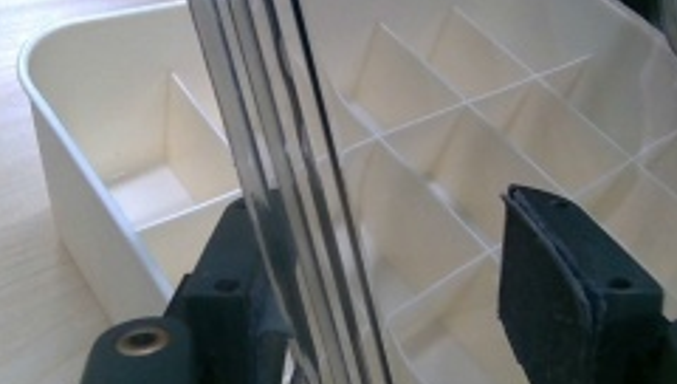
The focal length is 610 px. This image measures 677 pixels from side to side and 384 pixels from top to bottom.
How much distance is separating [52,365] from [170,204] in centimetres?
7.9

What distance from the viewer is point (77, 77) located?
20.7 cm

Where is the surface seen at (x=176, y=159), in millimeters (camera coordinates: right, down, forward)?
(-67, -13, 255)

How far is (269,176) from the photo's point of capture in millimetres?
66

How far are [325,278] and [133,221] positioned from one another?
0.191 metres

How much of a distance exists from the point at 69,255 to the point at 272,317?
6.93 inches

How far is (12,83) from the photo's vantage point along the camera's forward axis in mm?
273

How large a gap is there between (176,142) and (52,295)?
0.246ft

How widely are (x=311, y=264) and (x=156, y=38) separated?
17.4 centimetres

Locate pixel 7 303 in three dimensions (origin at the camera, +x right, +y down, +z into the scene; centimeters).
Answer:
(-11.4, 3.8, 20.9)

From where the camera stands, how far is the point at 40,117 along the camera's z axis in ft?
0.576

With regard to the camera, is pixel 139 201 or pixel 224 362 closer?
pixel 224 362

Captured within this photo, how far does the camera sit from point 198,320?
0.073 m

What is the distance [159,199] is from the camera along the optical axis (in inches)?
10.02

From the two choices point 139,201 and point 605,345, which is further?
point 139,201

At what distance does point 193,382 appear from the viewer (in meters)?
0.062

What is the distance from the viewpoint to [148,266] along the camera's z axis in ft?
0.483

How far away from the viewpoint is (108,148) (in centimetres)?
24.0

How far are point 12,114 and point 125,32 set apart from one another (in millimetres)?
87

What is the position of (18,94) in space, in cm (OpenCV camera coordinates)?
(-14.1, -4.3, 27.0)
